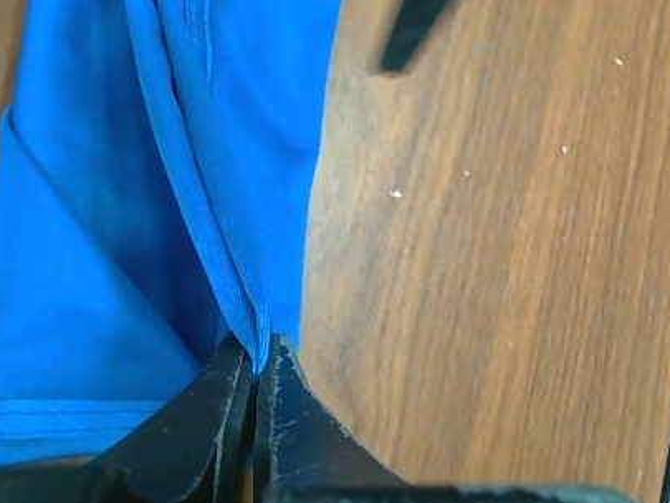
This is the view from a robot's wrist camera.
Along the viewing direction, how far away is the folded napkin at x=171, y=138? approximately 16.9cm
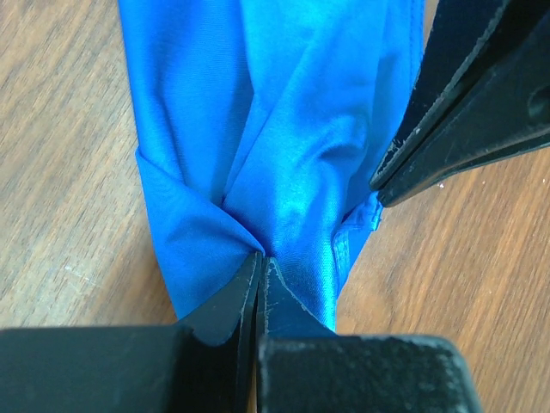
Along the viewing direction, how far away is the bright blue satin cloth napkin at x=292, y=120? approximately 15.2cm
